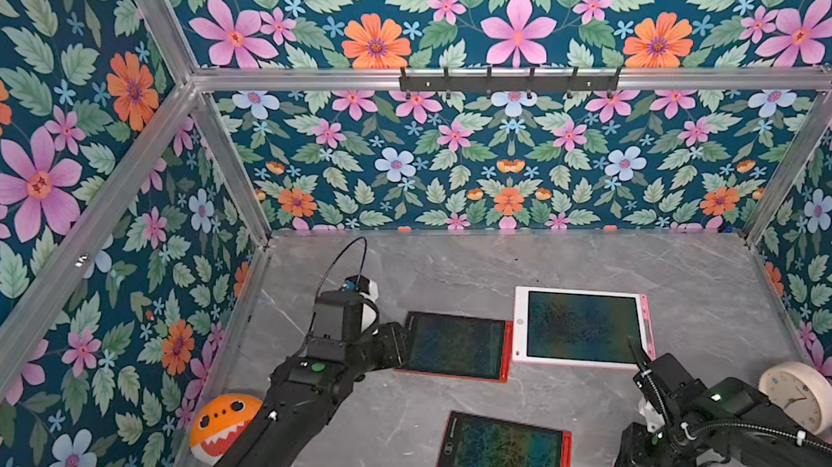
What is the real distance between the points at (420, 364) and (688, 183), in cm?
72.1
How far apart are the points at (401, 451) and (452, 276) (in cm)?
40.4
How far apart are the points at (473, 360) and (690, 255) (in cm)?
57.9
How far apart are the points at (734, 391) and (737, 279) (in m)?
0.62
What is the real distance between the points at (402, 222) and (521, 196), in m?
0.29
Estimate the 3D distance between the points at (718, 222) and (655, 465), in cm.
74.9
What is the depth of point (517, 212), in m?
1.23
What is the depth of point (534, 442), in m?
0.91
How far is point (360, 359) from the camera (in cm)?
70.9
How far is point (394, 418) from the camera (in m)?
0.94
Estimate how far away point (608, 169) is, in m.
1.13
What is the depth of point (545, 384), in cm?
98.2
